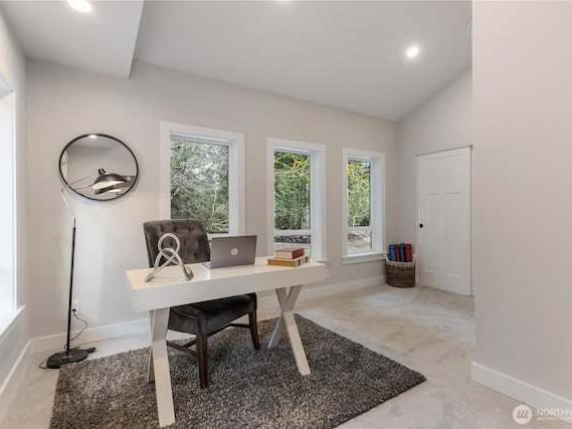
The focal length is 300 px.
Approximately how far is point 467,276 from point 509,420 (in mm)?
2625

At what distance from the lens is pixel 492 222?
1840 millimetres

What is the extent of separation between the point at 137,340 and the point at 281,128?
2.62 meters

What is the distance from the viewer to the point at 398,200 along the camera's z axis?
4676 millimetres

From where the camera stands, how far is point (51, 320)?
2.39m

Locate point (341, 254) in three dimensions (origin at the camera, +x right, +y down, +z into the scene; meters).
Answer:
(0.74, 0.54, 4.04)

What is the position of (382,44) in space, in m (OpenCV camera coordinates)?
(0.98, -1.73, 3.06)

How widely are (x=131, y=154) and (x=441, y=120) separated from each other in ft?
12.6

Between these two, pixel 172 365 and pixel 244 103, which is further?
pixel 244 103

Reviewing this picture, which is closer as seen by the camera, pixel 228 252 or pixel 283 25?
pixel 228 252

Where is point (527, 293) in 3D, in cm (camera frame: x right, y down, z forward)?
(136, 45, 170)

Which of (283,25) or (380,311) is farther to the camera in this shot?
(380,311)

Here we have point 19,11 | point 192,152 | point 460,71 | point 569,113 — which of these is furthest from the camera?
point 460,71

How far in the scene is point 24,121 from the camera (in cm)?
222

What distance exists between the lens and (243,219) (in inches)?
128

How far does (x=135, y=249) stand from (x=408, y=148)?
393 centimetres

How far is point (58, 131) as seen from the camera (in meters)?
2.39

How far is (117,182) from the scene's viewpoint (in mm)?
2260

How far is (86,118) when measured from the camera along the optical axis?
249 cm

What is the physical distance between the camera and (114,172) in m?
2.56

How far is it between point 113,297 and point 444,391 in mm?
2616

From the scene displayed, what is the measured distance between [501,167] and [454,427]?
56.7 inches

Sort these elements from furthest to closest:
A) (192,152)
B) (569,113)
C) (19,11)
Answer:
1. (192,152)
2. (19,11)
3. (569,113)
